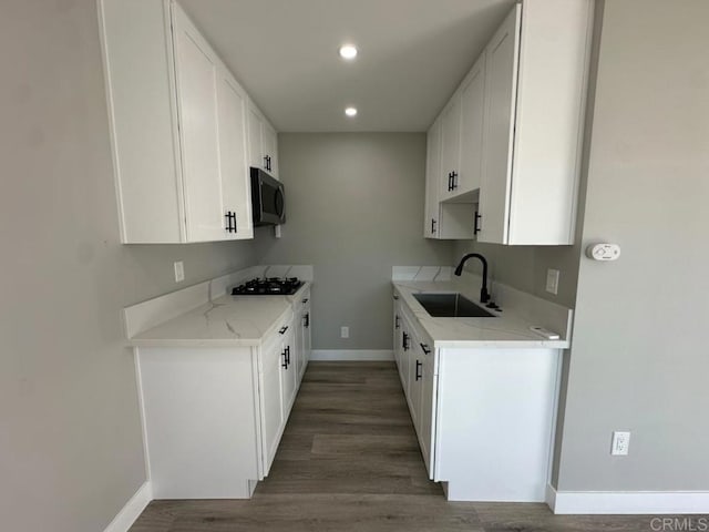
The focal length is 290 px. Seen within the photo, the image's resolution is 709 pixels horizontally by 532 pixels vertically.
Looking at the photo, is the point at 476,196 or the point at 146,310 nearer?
the point at 146,310

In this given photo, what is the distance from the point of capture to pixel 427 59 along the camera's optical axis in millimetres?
1728

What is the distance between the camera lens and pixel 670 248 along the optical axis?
1.35 meters

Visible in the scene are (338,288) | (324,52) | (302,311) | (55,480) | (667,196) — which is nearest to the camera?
(55,480)

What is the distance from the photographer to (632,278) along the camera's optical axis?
1373 mm

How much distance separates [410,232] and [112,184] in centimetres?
253

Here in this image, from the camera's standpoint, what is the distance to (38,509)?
1.04m

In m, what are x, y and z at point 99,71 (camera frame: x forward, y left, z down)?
(1.30, 1.14, -0.87)

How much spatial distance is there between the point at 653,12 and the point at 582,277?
3.80 feet

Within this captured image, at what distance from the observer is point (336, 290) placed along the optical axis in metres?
3.28

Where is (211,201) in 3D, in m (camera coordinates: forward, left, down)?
(1.65, 0.81, -0.37)

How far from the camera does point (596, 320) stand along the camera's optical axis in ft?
4.61

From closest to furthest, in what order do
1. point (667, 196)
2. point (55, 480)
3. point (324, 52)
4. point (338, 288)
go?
point (55, 480) < point (667, 196) < point (324, 52) < point (338, 288)

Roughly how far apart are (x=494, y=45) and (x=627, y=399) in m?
1.90

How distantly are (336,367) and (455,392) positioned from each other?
73.3 inches

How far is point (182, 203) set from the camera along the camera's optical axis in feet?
4.66

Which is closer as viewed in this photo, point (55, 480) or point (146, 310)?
point (55, 480)

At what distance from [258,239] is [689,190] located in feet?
10.5

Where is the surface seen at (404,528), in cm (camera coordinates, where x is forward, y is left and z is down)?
(146, -25, 131)

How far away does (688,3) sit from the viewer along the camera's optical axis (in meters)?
1.24

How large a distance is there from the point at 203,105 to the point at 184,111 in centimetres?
20

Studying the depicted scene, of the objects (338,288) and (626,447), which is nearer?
(626,447)

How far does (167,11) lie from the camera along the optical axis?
4.24 feet
